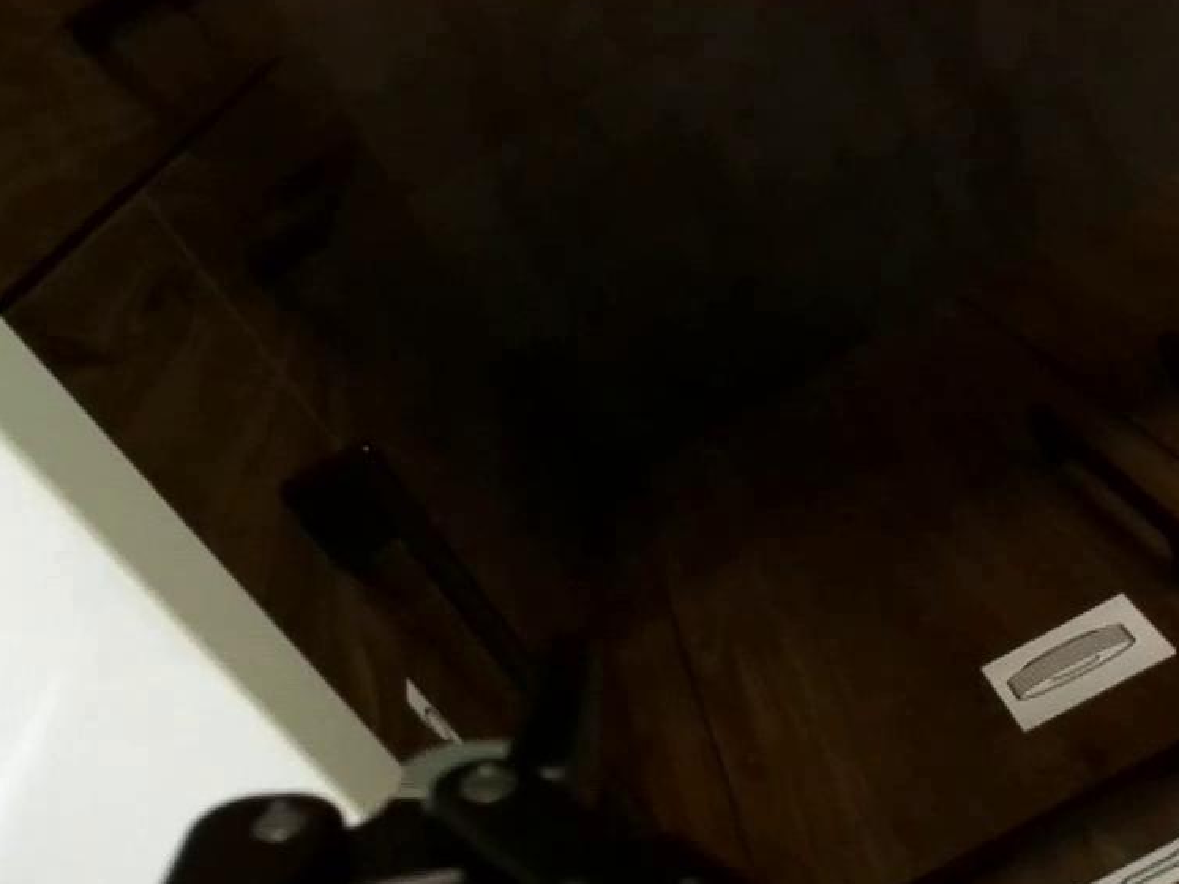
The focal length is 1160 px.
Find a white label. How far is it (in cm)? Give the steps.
Pixel: (1110, 643)
Edge pixels: (1002, 700), (1151, 622)
Span in pixels = sqrt((1151 - 1002)^2 + (700 - 622)^2) = 168 px
Real span ≈ 9.5 cm
Depth = focal length * real span / span in pixels = 1160 * 9.5 / 168 = 65.6 cm
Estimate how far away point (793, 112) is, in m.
1.08
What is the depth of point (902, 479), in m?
0.91
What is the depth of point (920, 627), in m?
0.76
